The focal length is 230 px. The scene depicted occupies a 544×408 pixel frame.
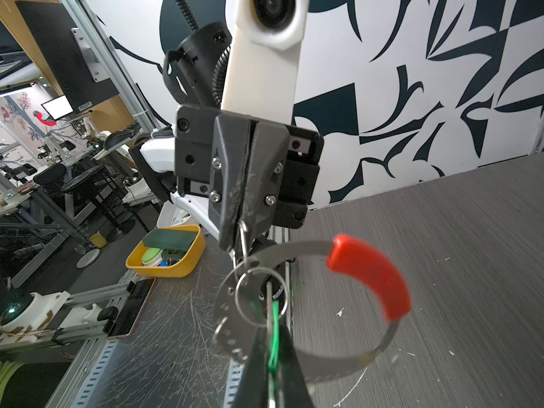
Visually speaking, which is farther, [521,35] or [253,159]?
[521,35]

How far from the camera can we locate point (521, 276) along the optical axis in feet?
1.332

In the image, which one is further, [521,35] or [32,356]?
[32,356]

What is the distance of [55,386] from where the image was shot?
590 millimetres

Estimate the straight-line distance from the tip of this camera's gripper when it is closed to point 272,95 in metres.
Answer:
0.124

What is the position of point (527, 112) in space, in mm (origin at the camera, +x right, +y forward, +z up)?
(663, 601, 224)

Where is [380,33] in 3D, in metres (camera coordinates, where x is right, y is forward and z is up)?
(0.245, 0.518, 0.359)

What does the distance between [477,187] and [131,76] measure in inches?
35.88

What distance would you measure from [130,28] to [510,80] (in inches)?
35.85

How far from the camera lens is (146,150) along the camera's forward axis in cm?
42.7

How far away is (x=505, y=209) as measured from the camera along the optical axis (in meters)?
0.509

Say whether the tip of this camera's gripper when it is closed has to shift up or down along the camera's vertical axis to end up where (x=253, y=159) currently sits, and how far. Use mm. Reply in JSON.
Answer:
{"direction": "up", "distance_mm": 72}

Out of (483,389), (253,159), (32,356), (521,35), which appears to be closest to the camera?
(253,159)

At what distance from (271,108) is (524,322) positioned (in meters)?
0.508

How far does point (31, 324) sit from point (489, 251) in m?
1.181

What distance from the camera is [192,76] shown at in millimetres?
200

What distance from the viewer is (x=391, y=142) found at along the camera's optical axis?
66.3cm

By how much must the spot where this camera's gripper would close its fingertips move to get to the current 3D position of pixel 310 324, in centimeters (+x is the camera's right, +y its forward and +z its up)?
(7.9, 37.0, -17.8)

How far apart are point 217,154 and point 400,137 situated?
669 mm

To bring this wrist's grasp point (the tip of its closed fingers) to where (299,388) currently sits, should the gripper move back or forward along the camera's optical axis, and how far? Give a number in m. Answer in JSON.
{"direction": "back", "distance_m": 0.033}

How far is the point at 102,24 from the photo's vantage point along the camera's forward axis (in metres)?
0.523

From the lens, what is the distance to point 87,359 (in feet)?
1.878

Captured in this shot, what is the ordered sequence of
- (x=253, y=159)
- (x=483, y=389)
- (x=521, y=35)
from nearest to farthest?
(x=253, y=159), (x=483, y=389), (x=521, y=35)

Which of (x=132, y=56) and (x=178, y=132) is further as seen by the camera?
(x=132, y=56)

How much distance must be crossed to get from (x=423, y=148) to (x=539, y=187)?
0.821 ft

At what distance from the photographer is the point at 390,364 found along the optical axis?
1.226 ft

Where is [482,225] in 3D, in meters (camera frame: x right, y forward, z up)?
(0.459, 0.499, -0.045)
